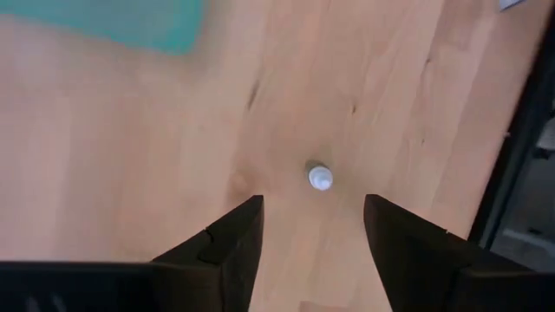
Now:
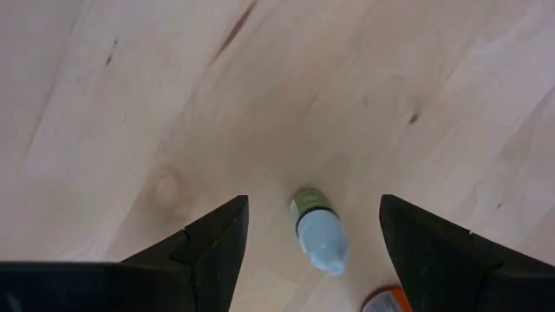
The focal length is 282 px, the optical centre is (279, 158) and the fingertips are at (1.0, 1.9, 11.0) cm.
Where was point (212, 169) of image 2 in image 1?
[260, 164]
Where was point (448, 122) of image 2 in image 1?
[374, 105]
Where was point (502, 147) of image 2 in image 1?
[410, 109]
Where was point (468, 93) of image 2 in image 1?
[379, 85]
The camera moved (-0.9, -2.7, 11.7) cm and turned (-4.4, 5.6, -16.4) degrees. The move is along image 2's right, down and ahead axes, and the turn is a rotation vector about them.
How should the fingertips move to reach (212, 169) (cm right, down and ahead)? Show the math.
Match in image 1: (260, 164)
Lens distortion: small
Without the rotation = (260, 164) rotated by (4.4, -5.6, 16.4) degrees = (235, 133)
Parallax in y = 133 - 169 = -36 px
Pixels from centre = 133 - 158 = -25 px
Depth = (focal length * move down - pixels from centre * move ahead) / parallax = (282 * (-2.7) - (-25) * 11.7) / (-36) = (-761.4 - (-292.5)) / (-36) = -468.9 / (-36) = 13.0 cm
Right of the camera = (x - centre x) * depth / focal length = (212 - 279) * 13.0 / 282 = -3.1 cm
Down from the camera = (y - centre y) * depth / focal length = (169 - 158) * 13.0 / 282 = 0.5 cm
Offset = (right, down, depth) - fingertips = (-3.1, 0.5, 13.0) - (1.0, 1.9, 11.0) = (-4.1, -1.4, 2.0) cm
Between the fingers? no
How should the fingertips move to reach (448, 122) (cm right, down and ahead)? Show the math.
Match in image 1: (374, 105)
Lens distortion: small
Without the rotation = (374, 105) rotated by (4.4, -5.6, 16.4) degrees = (359, 109)
Parallax in x = 359 - 448 = -89 px
Pixels from centre = 359 - 279 = 80 px
Depth = (focal length * move right - pixels from centre * move ahead) / parallax = (282 * (-0.9) - 80 * 11.7) / (-89) = (-253.8 - 936) / (-89) = -1189.8 / (-89) = 13.4 cm
Right of the camera = (x - centre x) * depth / focal length = (448 - 279) * 13.4 / 282 = 8.0 cm
Down from the camera = (y - centre y) * depth / focal length = (122 - 158) * 13.4 / 282 = -1.7 cm
Offset = (right, down, depth) - fingertips = (8.0, -1.7, 13.4) - (1.0, 1.9, 11.0) = (7.0, -3.6, 2.4) cm
Between the fingers? no
